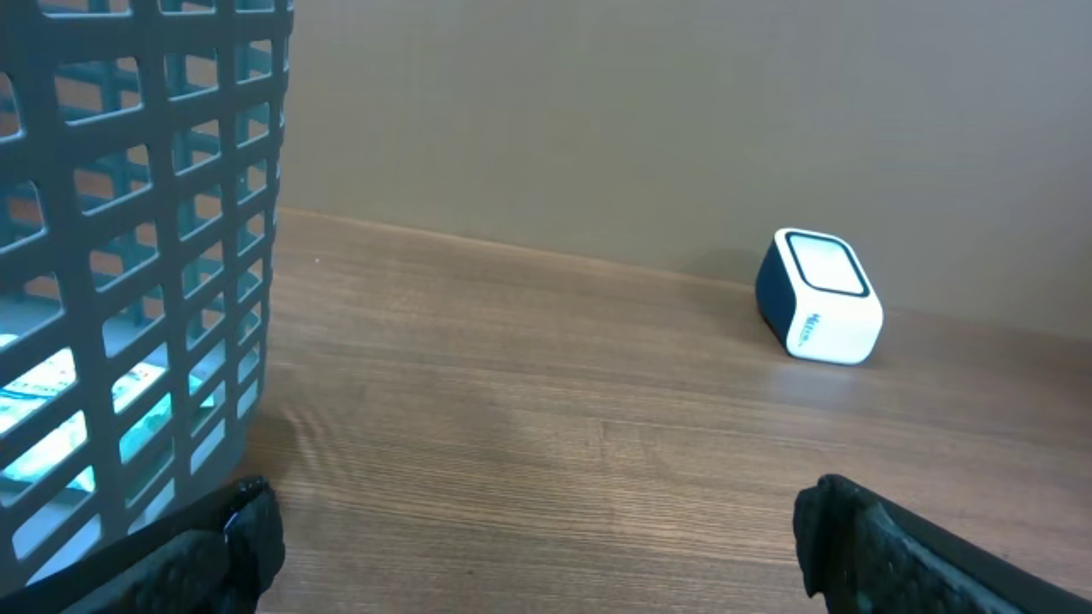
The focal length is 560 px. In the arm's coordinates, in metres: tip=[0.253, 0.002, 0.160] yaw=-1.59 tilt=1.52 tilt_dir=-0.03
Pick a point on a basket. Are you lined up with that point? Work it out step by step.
Basket: pixel (145, 79)
Where the gripper would land if lowered vertically: below the picture
Gap right in the picture ≈ -0.116 m
Gap up in the picture ≈ 0.090 m
Picture right, in the arm's axes = (cos(yaw), sin(yaw)) = (cos(-1.59), sin(-1.59)) = (-0.019, -1.000)
Picture up, in the arm's axes = (-sin(yaw), cos(yaw)) = (1.000, -0.019)
Move = gap right × picture right + gap up × picture up = -0.116 × (-0.019, -1.000) + 0.090 × (1.000, -0.019) = (0.092, 0.114) m
New position = tip + move = (0.253, 0.002) + (0.092, 0.114) = (0.345, 0.116) m
Distance to move = √(0.092² + 0.114²) = 0.146 m
Lined up (within 0.02 m)? 0.146 ≥ 0.02, so no
